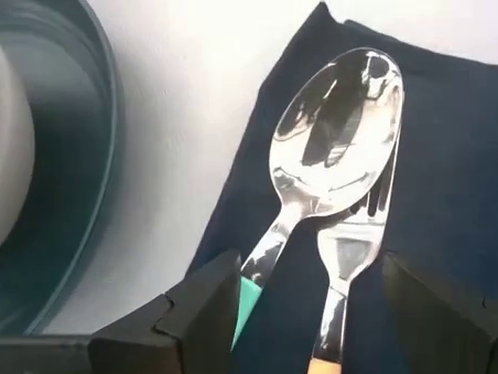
Question: If the photo is cropped starting at the lower edge, would the orange-handled fork near [347, 259] be removed before the teal-handled spoon near [336, 105]?
Answer: yes

Question: Within the frame, could more equal-width items be lined up side by side to the left of the dark navy folded napkin near [496, 188] than to its right?
Answer: yes

Question: Pulling the dark navy folded napkin near [496, 188] toward the side edge of the photo it's farthest from: left or right?
Answer: left

Question: If this photo were flipped upside down, would the teal-handled spoon near [336, 105] appear above the orange-handled fork near [347, 259]?
Answer: no

